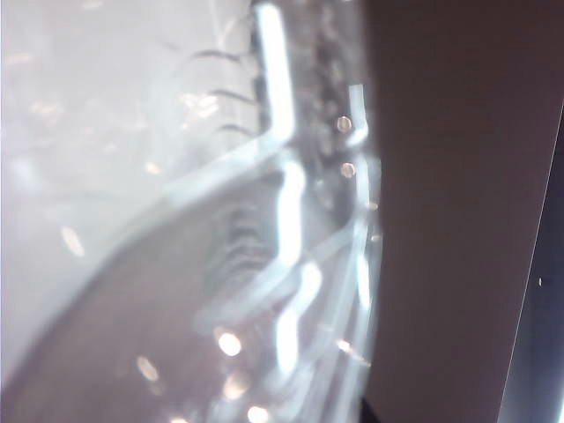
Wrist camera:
The surface at (227,175) vs the surface at (545,365): is the first one nearer the camera?
a: Yes b: No
a: Yes
Need depth of the surface at (57,36) from the camera.
a: 578 millimeters b: 316 millimeters
b: 316 millimeters
In this picture, how far from the camera is the surface at (544,363)?
a: 1709 millimeters b: 5545 millimeters c: 2530 millimeters d: 3745 millimeters
c: 2530 millimeters
Estimate the camera's range to the surface at (85,102).
a: 1581 millimeters b: 949 millimeters c: 342 millimeters d: 569 millimeters
c: 342 millimeters
Find the distance between the surface at (214,194) and the camera.
a: 4680 millimeters b: 2156 millimeters c: 993 millimeters d: 458 millimeters
d: 458 millimeters
The surface at (544,363) from the surface at (545,365), distance?
11 millimeters
